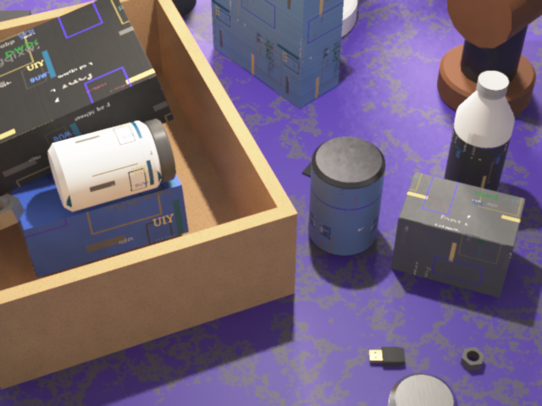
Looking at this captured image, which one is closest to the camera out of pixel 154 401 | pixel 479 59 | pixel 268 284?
pixel 154 401

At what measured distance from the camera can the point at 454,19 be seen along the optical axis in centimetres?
112.1

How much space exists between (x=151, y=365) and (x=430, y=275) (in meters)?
0.30

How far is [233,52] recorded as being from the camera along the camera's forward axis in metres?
1.24

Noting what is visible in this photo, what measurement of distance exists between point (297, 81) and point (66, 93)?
11.90 inches

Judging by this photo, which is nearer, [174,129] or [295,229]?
[295,229]

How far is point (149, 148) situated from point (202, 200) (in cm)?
15.3

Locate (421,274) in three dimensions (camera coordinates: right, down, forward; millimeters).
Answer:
(155, 74, 1006)

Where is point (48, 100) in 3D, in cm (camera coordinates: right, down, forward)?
(-22.3, -10.3, 97.8)

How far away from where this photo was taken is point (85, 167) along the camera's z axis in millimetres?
923

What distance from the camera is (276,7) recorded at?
3.672 ft

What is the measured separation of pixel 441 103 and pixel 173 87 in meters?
0.33

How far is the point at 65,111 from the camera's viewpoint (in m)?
0.96

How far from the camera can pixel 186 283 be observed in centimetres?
91.4

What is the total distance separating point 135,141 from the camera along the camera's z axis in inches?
36.99

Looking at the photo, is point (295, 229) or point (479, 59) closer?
point (295, 229)

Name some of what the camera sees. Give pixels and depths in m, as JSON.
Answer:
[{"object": "bottle", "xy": [481, 134], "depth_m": 0.993}]

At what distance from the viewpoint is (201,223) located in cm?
105.5
